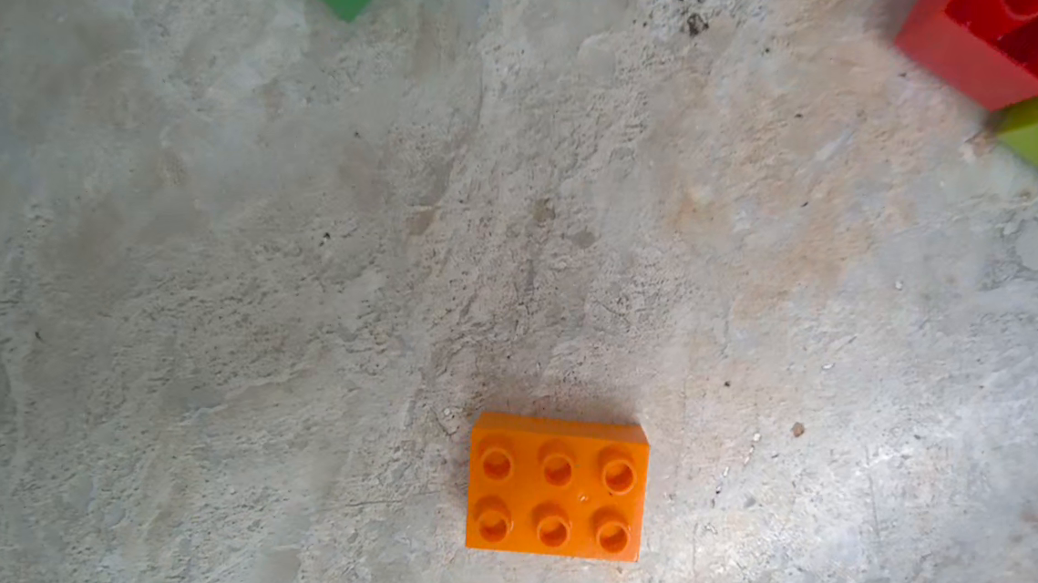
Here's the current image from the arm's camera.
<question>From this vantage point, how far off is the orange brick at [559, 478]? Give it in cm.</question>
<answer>16.1 centimetres</answer>
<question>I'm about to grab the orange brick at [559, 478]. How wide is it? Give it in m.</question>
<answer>0.046 metres</answer>
